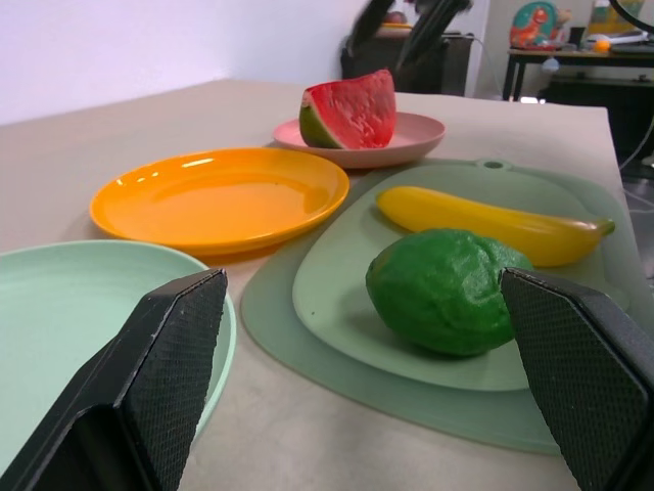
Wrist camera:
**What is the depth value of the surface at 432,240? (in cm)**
16.8 centimetres

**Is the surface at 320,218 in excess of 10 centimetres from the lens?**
Yes

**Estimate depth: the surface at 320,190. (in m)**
0.336 metres

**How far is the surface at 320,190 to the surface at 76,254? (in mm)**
181 millimetres

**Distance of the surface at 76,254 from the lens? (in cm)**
24.3 centimetres

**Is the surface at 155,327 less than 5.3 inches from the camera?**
Yes

